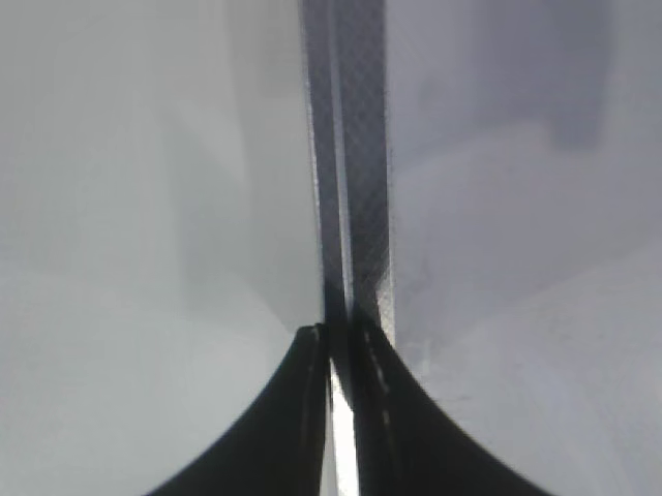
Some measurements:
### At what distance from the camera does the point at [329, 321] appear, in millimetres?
124 millimetres.

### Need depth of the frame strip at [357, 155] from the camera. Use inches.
4.4 inches.

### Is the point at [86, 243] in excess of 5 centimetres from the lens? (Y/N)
Y.

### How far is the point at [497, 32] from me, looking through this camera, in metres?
0.105 metres.

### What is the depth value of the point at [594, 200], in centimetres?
11.9 centimetres.

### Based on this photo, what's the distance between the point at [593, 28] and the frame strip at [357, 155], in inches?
2.1 inches.

